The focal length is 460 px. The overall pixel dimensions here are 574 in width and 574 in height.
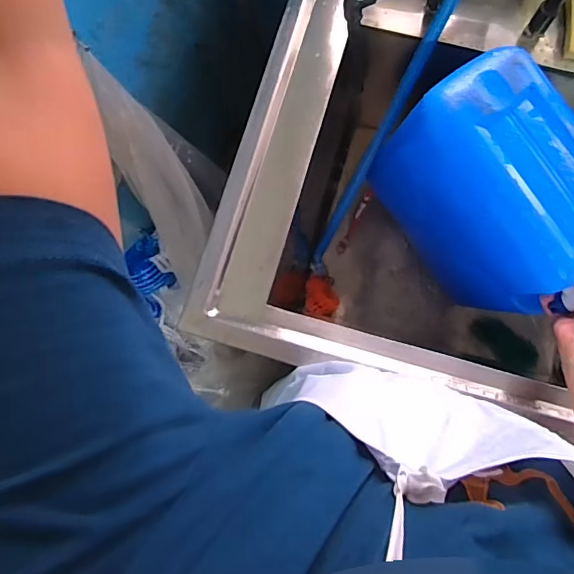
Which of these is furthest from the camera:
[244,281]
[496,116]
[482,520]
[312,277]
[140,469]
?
[312,277]

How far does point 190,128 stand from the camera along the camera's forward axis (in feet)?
2.77

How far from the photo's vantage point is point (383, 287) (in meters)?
0.94

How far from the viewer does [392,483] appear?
26.6 cm

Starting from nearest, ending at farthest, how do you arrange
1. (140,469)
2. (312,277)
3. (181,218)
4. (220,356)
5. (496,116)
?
(140,469) → (496,116) → (181,218) → (220,356) → (312,277)

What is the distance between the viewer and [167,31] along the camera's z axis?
68.0 cm

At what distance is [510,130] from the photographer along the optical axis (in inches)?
18.85

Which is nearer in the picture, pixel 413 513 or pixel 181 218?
pixel 413 513

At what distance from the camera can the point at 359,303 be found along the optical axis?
939 mm

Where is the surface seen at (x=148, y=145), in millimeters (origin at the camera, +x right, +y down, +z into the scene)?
(-188, -199, 628)

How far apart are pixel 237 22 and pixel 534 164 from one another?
2.047 ft

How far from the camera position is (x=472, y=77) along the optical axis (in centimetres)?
47.8

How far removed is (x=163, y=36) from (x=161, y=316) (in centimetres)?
44.6

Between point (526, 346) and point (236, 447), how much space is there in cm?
82.2

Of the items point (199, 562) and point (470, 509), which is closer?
point (199, 562)

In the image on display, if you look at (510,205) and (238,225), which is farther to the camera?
(238,225)

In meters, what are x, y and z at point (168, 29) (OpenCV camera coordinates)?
(-0.185, -0.403, 0.682)

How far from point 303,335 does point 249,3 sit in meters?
0.63

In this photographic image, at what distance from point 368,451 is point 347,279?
0.69 metres

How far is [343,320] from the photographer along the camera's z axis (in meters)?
0.94

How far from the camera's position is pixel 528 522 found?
0.811 ft

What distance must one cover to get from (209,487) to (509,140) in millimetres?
465

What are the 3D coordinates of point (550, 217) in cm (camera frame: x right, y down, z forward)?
(29.8, -7.9, 47.9)
